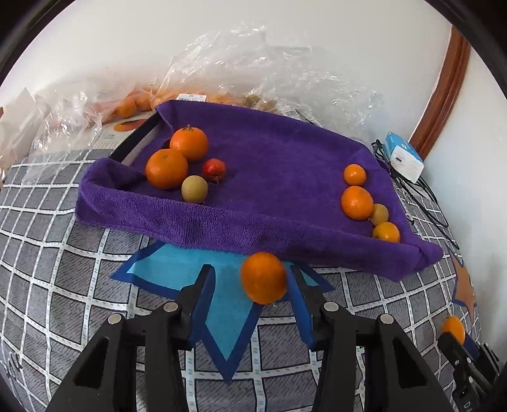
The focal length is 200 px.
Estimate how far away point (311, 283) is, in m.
0.147
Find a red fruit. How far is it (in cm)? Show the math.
Location: (214, 168)
Endpoints: (202, 167), (225, 173)
Size in the image = sqrt((225 - 202)^2 + (173 - 167)^2) = 24 px
Physical size: about 2.2 cm
Depth = focal length * physical size / size in the image = 200 * 2.2 / 24 = 18.3 cm
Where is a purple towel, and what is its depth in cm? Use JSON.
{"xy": [277, 199], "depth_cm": 19.1}
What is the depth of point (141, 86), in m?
0.267
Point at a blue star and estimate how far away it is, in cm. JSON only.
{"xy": [162, 268], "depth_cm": 13.1}
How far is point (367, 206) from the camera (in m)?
0.182
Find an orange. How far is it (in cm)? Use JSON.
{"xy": [263, 273], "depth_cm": 11.9}
